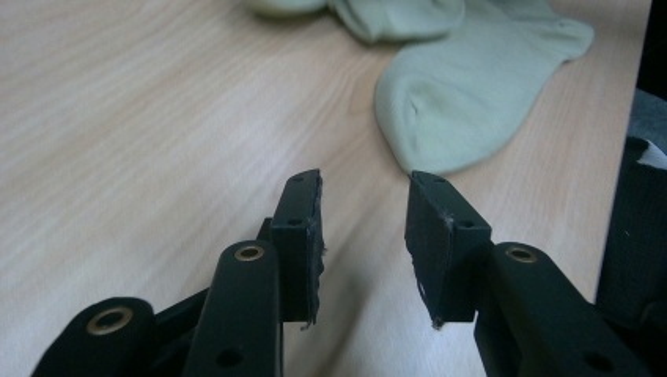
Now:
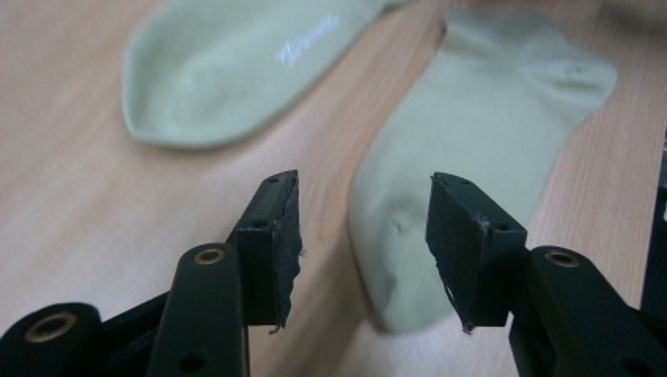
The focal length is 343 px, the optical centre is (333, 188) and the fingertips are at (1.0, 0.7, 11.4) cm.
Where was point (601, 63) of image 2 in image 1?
[580, 23]
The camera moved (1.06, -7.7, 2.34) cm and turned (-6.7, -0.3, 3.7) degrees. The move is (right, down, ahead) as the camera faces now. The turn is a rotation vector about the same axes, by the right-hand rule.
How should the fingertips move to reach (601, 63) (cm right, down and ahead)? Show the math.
In image 1: (580, 23)
Lens distortion: small
With the camera's turn undone = (580, 23) rotated by (6.7, 0.3, -3.7) degrees = (587, -48)
Shift in y = -48 - 63 = -111 px
Pixels from centre = -48 - 188 = -236 px
Depth = (focal length * move down - pixels from centre * move ahead) / shift = (343 * (-7.7) - (-236) * 2.34) / (-111) = (-2641.1 - (-552.24)) / (-111) = -2088.86 / (-111) = 18.8 cm
Right of the camera ~ 14.9 cm
Down from the camera ~ -7.0 cm
From the fingertips = (right, down, depth) - fingertips = (14.9, -7.0, 18.8) - (1.0, 0.7, 11.4) = (13.9, -7.7, 7.4) cm
Would the fingertips close on that exact spot? no
